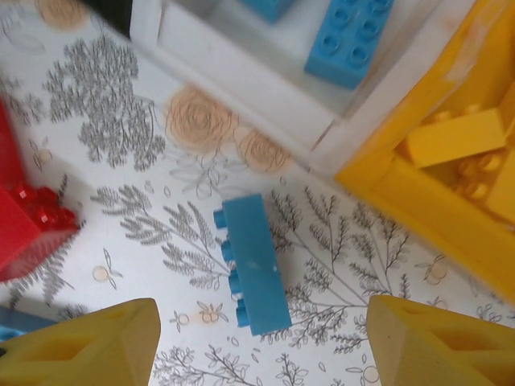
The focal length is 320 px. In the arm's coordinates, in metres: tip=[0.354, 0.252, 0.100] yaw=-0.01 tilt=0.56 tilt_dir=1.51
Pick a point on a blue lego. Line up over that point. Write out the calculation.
Blue lego: pixel (261, 310)
Where the gripper would land: (258, 284)
Offset right in the image: about 0.001 m
Offset up in the image: about -0.011 m
Image right, in the arm's axes = (cos(yaw), sin(yaw)) = (cos(-0.01), sin(-0.01)) = (1.000, -0.010)
Image up, in the arm's axes = (-sin(yaw), cos(yaw)) = (0.010, 1.000)
Move = offset right * image right + offset up * image up = 0.001 * (1.000, -0.010) + (-0.011) * (0.010, 1.000) = (0.001, -0.011) m
Goal = tip + move = (0.354, 0.252) + (0.001, -0.011) = (0.355, 0.241) m
Length of the move = sqrt(0.001^2 + (-0.011)^2) = 0.011 m
Lined up to begin with (within 0.02 m)? 0.011 < 0.02, so yes
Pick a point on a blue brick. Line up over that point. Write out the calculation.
Blue brick: pixel (17, 323)
Where the gripper would land: (258, 284)
Offset right in the image: about -0.121 m
Offset up in the image: about -0.020 m
Image right, in the arm's axes = (cos(yaw), sin(yaw)) = (cos(-0.01), sin(-0.01)) = (1.000, -0.010)
Image up, in the arm's axes = (-sin(yaw), cos(yaw)) = (0.010, 1.000)
Move = offset right * image right + offset up * image up = -0.121 * (1.000, -0.010) + (-0.020) * (0.010, 1.000) = (-0.121, -0.019) m
Goal = tip + move = (0.354, 0.252) + (-0.121, -0.019) = (0.233, 0.233) m
Length of the move = sqrt((-0.121)^2 + (-0.019)^2) = 0.122 m
Lined up to begin with (within 0.02 m)? 0.122 >= 0.02, so no
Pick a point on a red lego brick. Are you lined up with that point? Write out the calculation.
Red lego brick: pixel (36, 225)
Where the gripper would land: (258, 284)
Offset right in the image: about -0.102 m
Offset up in the image: about 0.028 m
Image right, in the arm's axes = (cos(yaw), sin(yaw)) = (cos(-0.01), sin(-0.01)) = (1.000, -0.010)
Image up, in the arm's axes = (-sin(yaw), cos(yaw)) = (0.010, 1.000)
Move = offset right * image right + offset up * image up = -0.102 * (1.000, -0.010) + 0.028 * (0.010, 1.000) = (-0.102, 0.029) m
Goal = tip + move = (0.354, 0.252) + (-0.102, 0.029) = (0.252, 0.281) m
Length of the move = sqrt((-0.102)^2 + 0.029^2) = 0.106 m
Lined up (within 0.02 m)? 0.106 >= 0.02, so no
